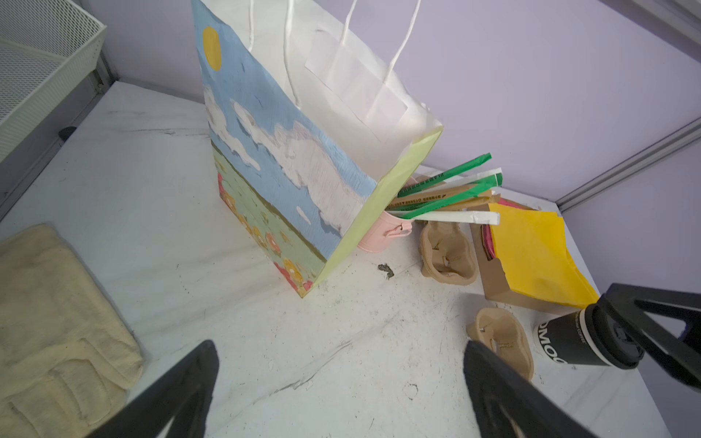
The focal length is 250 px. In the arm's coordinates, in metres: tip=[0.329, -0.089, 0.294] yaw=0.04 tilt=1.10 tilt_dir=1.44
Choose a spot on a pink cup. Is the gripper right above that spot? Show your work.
Pink cup: pixel (390, 227)
Where the gripper would land: (273, 387)
Gap right in the picture ~ 0.137 m
Gap up in the picture ~ 0.189 m
Picture right, in the arm's axes = (cos(yaw), sin(yaw)) = (cos(0.04), sin(0.04)) = (0.999, 0.040)
Picture up, in the arm's axes = (-sin(yaw), cos(yaw)) = (-0.040, 0.999)
Move = gap right * picture right + gap up * picture up = 0.137 * (0.999, 0.040) + 0.189 * (-0.040, 0.999) = (0.129, 0.194) m
New position = tip + move = (0.329, -0.089) + (0.129, 0.194) = (0.458, 0.105) m
Distance to move = sqrt(0.129**2 + 0.194**2) = 0.233 m
Lined up (within 0.02 m)? 0.233 >= 0.02, so no
